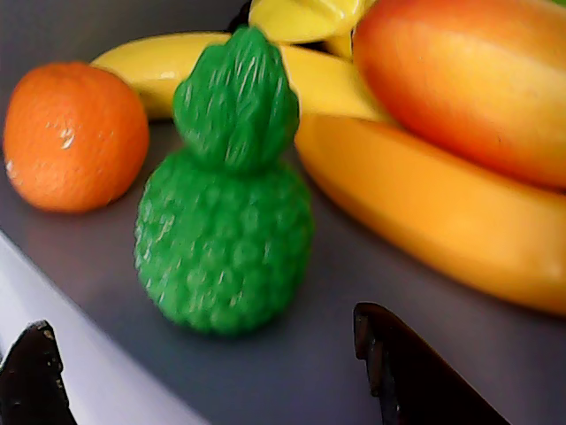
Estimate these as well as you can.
At what distance from the camera does the point at (146,374) appear? I need it in centimeters. Leave out the unit.
Answer: 14
In this image, which is closer: the point at (114,230) or the point at (325,376)?
Answer: point at (325,376)
What's the z-distance of the point at (252,162) from the camera? I need it in centimeters. Leave out the unit.
Answer: 12
What's the range from the camera to the point at (407,269)? I need it in centimeters. Leave out the unit.
Answer: 17
Compute the depth of the point at (297,325) in camera coordinates. I need it in centimeters. Leave out the unit.
Answer: 15
From the point at (252,162), how far is the point at (469,333)? I need it in centimeters. Leave out the unit.
Answer: 8
How far does the point at (469,333) lie from the point of view of this shot? I need it in centimeters. Leave out the unit.
Answer: 15
Estimate the true distance between the point at (297,325) and the point at (114,230). I need it in centimeters. Leave out the unit.
Answer: 7
